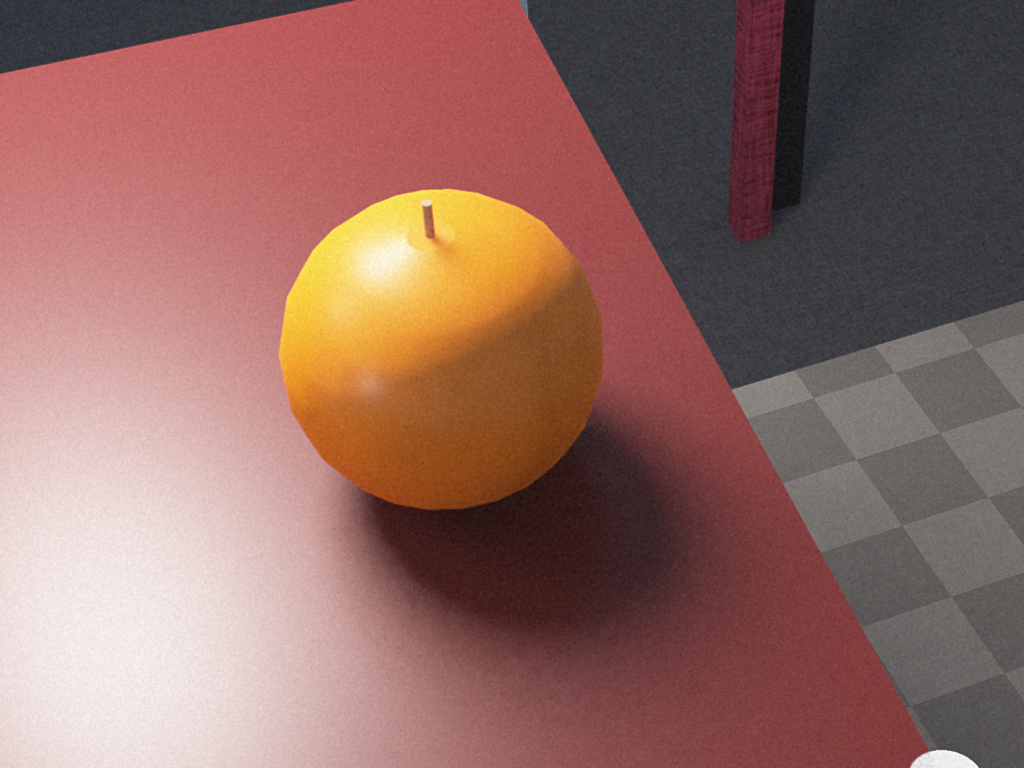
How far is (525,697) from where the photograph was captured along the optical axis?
1.428 feet

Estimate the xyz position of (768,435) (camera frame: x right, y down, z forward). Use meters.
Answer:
(0.128, 0.026, 0.920)

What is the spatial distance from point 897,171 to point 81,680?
176.0cm

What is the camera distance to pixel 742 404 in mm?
936

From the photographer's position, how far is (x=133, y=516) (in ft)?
1.582

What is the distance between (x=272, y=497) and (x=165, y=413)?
46 mm

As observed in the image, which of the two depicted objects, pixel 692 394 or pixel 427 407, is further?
pixel 692 394

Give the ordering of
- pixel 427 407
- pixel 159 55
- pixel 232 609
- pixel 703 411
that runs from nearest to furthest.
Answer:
pixel 427 407 → pixel 232 609 → pixel 703 411 → pixel 159 55

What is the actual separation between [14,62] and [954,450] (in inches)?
67.65

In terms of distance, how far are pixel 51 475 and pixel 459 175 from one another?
162 millimetres

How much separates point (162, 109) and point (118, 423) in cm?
14.4

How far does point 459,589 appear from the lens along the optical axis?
459mm

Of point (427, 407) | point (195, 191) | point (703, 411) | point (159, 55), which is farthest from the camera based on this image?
point (159, 55)

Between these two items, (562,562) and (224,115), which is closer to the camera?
(562,562)

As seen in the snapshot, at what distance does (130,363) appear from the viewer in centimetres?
52.4

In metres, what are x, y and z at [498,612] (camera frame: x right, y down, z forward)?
(-0.003, 0.056, 0.454)

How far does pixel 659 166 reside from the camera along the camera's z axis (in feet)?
6.952

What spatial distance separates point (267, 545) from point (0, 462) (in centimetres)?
8.2

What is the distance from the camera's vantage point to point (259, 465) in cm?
49.3

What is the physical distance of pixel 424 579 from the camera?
18.20 inches

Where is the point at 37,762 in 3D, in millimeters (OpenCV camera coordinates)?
(-111, 88, 429)

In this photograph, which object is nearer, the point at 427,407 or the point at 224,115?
the point at 427,407

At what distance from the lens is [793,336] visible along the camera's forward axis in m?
1.909
